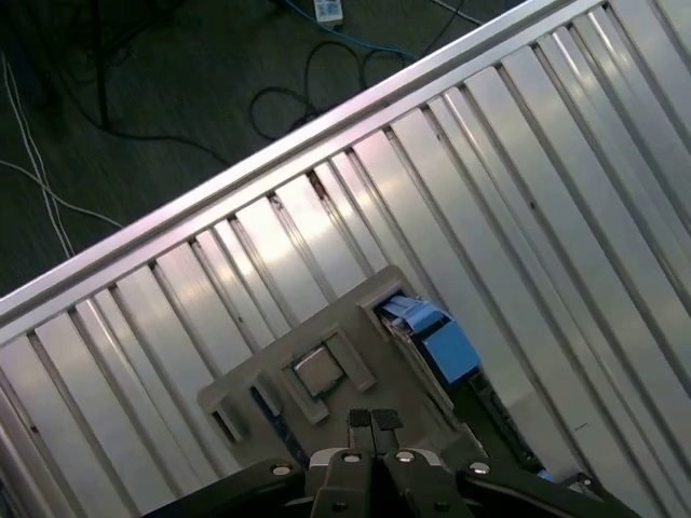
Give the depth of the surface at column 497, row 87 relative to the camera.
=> about 39.1 cm
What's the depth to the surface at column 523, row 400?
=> about 38.0 cm
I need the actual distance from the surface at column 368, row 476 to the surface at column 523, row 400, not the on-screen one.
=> about 32.4 cm
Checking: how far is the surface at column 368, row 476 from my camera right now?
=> about 10.4 cm
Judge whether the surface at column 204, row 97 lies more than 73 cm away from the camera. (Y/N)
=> Y
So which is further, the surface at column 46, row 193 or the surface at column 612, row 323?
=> the surface at column 46, row 193
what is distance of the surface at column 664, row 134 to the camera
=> about 39.4 cm
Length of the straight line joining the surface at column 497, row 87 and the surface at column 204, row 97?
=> about 102.7 cm
